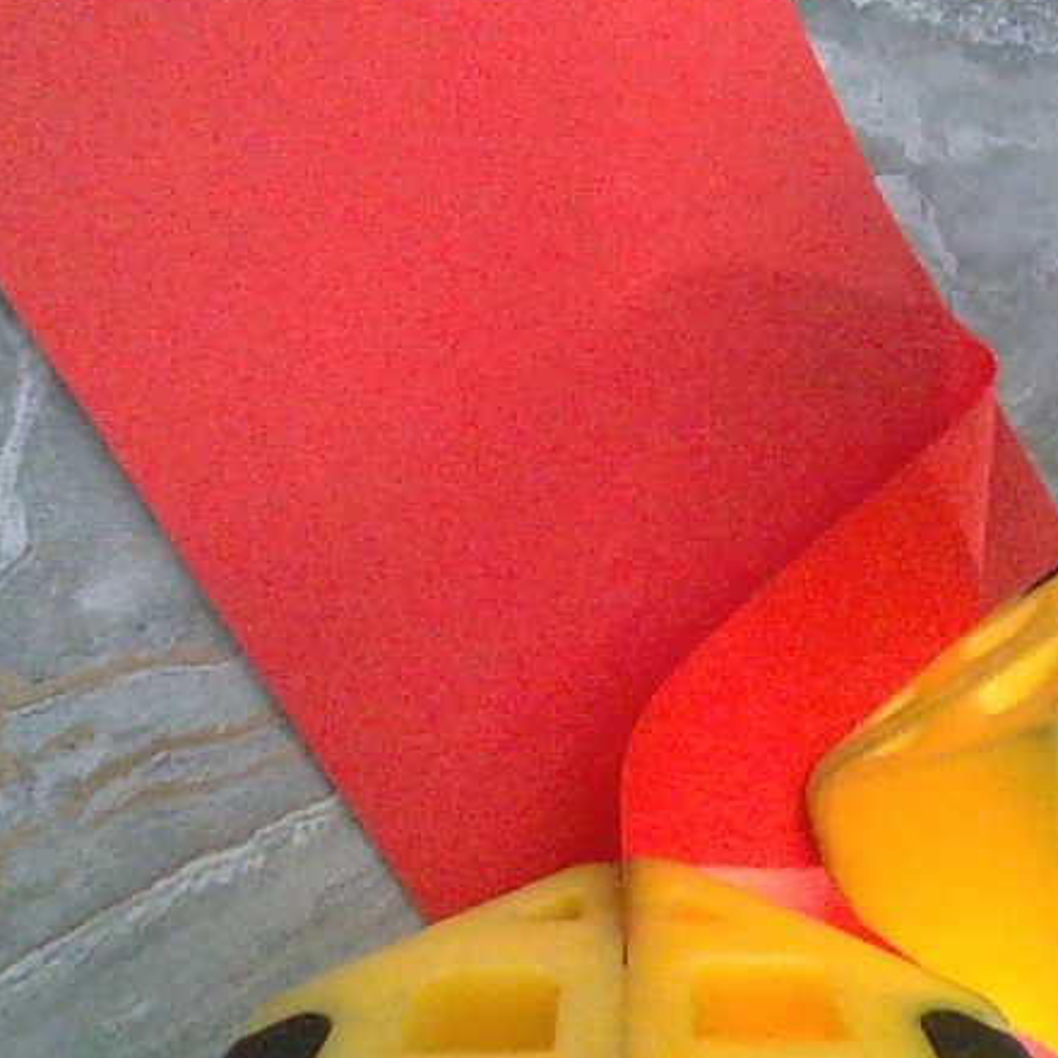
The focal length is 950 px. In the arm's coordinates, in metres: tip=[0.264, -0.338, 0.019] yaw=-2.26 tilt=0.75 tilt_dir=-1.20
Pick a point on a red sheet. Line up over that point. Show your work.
Red sheet: pixel (498, 393)
Going straight down, the gripper lands at: (607, 912)
Error right in the image: about -0.013 m
Error up in the image: about 0.052 m
Image right, in the arm's axes = (cos(yaw), sin(yaw)) = (cos(-2.26), sin(-2.26)) = (-0.636, -0.772)
Image up, in the arm's axes = (-sin(yaw), cos(yaw)) = (0.772, -0.636)
Move = error right * image right + error up * image up = -0.013 * (-0.636, -0.772) + 0.052 * (0.772, -0.636) = (0.048, -0.023) m
Goal = tip + move = (0.264, -0.338) + (0.048, -0.023) = (0.312, -0.361) m
Length of the move = sqrt(0.048^2 + (-0.023)^2) = 0.053 m
Lined up to begin with (within 0.02 m)? 0.053 >= 0.02, so no
